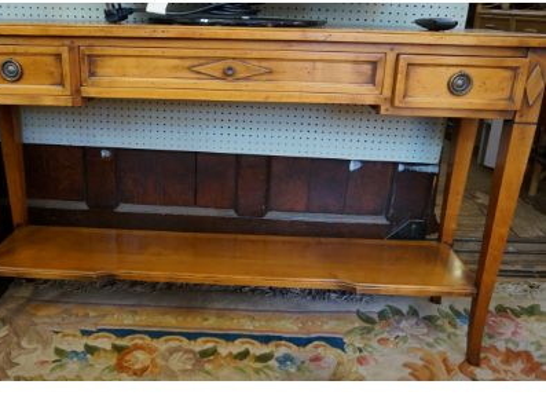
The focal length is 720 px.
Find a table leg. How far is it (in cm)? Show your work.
Location: (497, 224)
Edge pixels: (469, 362), (519, 125)
Size in pixels = sqrt((519 - 469)^2 + (362 - 125)^2) = 242 px
Real size: about 56.3 cm
Depth = focal length * real size / size in pixels = 720 * 56.3 / 242 = 167.5 cm
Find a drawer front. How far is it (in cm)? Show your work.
Location: (231, 69)
Edge pixels: (83, 66), (383, 74)
Size in pixels = sqrt((383 - 83)^2 + (74 - 66)^2) = 300 px
Real size: about 66.7 cm
Depth = focal length * real size / size in pixels = 720 * 66.7 / 300 = 160.1 cm
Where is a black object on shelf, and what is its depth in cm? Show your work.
Location: (436, 24)
Edge pixels: (414, 21), (457, 24)
Size in pixels = sqrt((457 - 414)^2 + (24 - 21)^2) = 43 px
Real size: about 9.6 cm
Depth = focal length * real size / size in pixels = 720 * 9.6 / 43 = 160.7 cm
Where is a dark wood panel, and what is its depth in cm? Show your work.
Location: (224, 183)
Edge pixels: (29, 172), (431, 194)
Size in pixels = sqrt((431 - 29)^2 + (194 - 172)^2) = 403 px
Real size: about 120.8 cm
Depth = focal length * real size / size in pixels = 720 * 120.8 / 403 = 215.8 cm
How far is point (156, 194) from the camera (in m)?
2.187
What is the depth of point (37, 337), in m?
1.887
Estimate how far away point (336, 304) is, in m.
2.051
